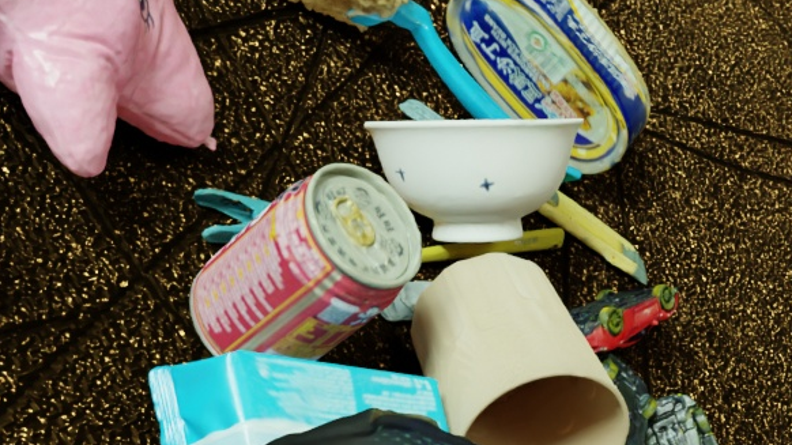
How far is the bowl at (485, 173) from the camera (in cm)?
68.1
